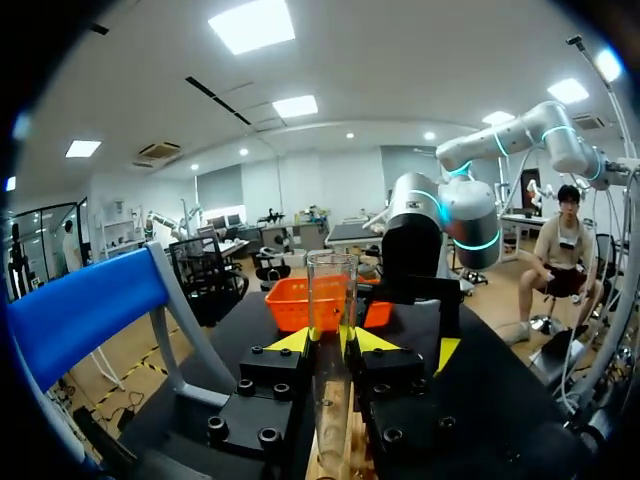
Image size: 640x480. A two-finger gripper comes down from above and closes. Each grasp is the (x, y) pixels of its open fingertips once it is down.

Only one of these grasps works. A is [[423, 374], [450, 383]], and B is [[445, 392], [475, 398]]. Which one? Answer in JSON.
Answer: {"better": "A", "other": "misses"}

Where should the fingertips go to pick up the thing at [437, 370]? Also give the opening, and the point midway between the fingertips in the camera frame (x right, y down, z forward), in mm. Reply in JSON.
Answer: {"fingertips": [[420, 378], [449, 386]], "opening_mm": 33, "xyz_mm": [104, 131, 162]}

